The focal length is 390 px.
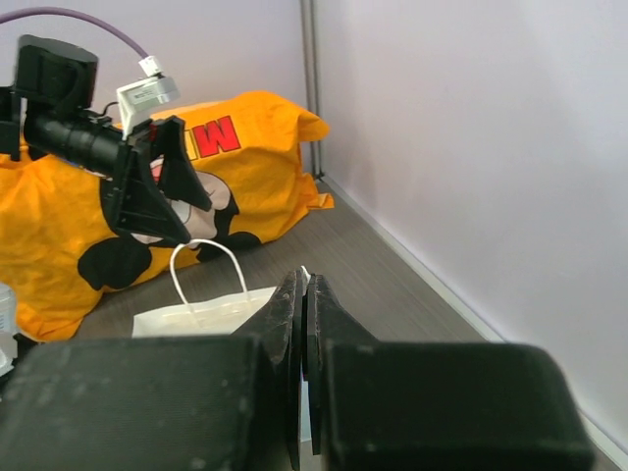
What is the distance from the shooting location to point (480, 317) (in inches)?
30.17

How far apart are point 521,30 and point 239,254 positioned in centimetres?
68.4

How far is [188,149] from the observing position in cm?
70.0

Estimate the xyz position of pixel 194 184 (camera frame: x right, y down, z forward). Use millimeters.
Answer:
(-162, -67, 514)

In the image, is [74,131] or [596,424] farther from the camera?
[596,424]

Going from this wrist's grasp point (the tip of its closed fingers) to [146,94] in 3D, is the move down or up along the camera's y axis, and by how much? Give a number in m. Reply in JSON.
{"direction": "up", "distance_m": 0.162}

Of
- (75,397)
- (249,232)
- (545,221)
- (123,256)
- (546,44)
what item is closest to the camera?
(75,397)

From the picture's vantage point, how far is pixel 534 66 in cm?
48.5

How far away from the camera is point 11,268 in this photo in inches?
26.85

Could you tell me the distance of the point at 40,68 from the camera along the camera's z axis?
374mm

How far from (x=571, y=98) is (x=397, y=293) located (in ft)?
1.552

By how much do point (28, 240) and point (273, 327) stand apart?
74.7cm

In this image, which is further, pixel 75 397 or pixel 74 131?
pixel 74 131

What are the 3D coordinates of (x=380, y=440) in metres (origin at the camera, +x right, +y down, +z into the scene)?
(0.005, 0.016, 0.029)

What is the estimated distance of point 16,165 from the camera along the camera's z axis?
2.159 ft

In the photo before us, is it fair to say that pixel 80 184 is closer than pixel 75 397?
No

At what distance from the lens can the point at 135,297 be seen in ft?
2.749

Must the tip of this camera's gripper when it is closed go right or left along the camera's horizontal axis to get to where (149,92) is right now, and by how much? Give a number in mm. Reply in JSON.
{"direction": "left", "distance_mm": 168}

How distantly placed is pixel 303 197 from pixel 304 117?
254 millimetres

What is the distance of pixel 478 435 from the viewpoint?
2.9 cm

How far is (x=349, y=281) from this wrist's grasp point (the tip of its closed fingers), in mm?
698

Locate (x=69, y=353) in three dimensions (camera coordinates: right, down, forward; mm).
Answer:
(-21, 10, 33)

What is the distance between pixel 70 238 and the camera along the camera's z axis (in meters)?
0.681

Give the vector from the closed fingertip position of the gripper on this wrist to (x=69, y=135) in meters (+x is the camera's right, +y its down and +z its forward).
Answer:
(-0.262, -0.125, 0.260)

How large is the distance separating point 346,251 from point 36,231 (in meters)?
0.605

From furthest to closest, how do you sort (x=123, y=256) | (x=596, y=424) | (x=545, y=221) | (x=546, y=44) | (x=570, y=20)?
(x=123, y=256), (x=596, y=424), (x=545, y=221), (x=546, y=44), (x=570, y=20)

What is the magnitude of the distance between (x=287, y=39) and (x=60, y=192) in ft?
1.843
